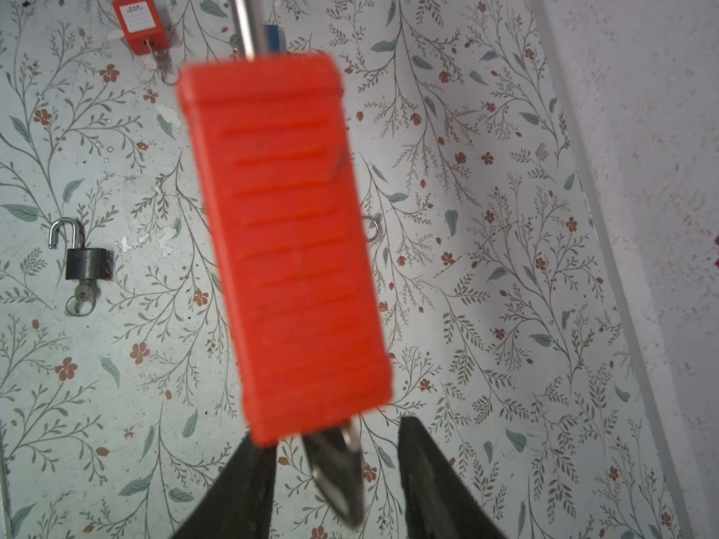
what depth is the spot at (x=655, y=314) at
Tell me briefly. Estimated at 45.3 centimeters.
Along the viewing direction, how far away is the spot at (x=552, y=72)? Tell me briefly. The spot at (x=552, y=72) sits about 45.7 centimeters away.
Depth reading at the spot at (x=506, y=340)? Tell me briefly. The camera is 39.2 centimeters from the spot at (x=506, y=340).
